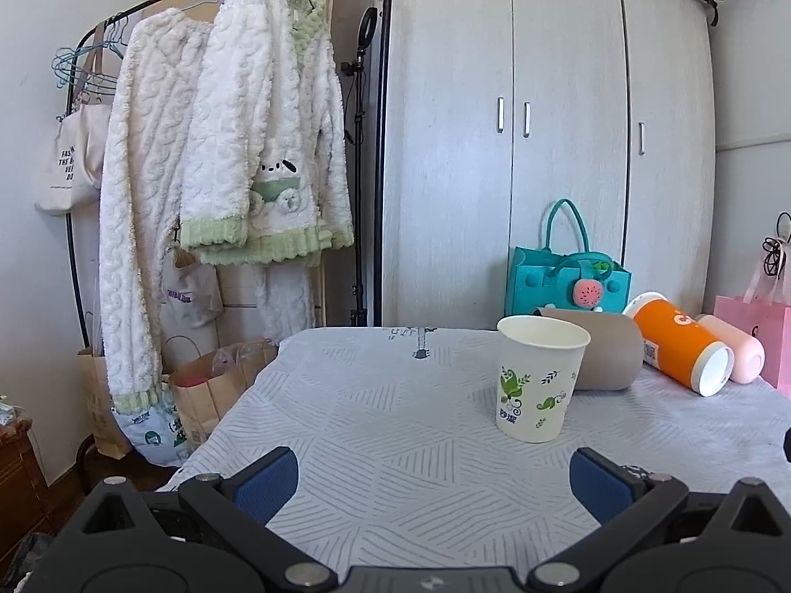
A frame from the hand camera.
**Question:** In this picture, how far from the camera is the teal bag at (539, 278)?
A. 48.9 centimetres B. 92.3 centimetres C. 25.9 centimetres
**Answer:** B. 92.3 centimetres

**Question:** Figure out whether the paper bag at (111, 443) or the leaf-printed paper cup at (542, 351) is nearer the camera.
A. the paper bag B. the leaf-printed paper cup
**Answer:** B. the leaf-printed paper cup

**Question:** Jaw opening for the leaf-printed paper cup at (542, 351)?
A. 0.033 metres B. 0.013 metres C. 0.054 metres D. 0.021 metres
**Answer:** C. 0.054 metres

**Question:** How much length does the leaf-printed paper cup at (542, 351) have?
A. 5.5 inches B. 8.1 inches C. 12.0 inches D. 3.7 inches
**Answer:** D. 3.7 inches

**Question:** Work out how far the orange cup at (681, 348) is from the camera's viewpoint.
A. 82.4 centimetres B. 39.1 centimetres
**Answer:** B. 39.1 centimetres

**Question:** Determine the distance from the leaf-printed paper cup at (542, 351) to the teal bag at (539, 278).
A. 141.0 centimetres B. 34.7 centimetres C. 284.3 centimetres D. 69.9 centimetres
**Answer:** D. 69.9 centimetres

